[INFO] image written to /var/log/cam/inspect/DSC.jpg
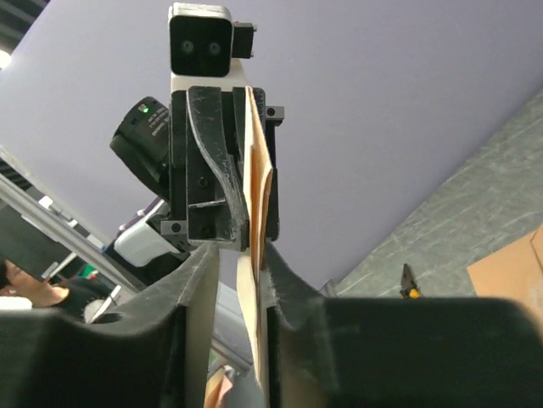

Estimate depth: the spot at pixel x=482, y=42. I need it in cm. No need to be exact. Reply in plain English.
Maybe 76 centimetres.
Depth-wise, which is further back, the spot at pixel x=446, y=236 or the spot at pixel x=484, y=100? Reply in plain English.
I'd go with the spot at pixel x=484, y=100.
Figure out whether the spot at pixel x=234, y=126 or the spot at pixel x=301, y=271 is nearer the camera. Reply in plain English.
The spot at pixel x=234, y=126 is nearer the lens.
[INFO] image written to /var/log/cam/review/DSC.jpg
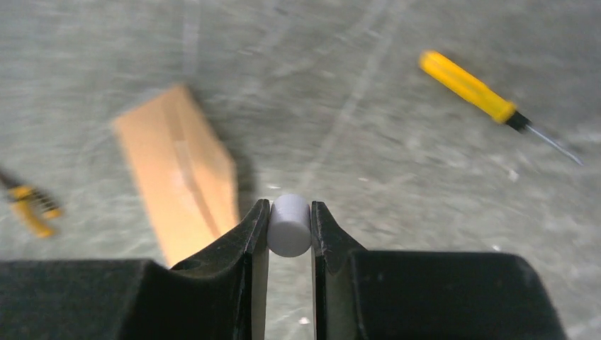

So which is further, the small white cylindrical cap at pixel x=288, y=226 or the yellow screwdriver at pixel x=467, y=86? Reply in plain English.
The yellow screwdriver, by depth.
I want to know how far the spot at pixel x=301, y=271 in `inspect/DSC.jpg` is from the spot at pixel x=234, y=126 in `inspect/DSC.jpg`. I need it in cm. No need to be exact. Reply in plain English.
~68 centimetres
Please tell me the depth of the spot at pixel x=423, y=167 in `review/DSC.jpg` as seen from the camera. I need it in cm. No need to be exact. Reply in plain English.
About 29 centimetres.
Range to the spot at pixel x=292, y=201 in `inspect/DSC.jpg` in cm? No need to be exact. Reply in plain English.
The depth is 82 centimetres.
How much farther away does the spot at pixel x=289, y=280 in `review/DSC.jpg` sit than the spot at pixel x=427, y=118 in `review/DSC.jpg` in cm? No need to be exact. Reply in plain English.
My estimate is 7 centimetres.
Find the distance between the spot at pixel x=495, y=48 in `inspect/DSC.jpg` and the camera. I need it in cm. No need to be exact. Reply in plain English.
Its depth is about 76 centimetres.
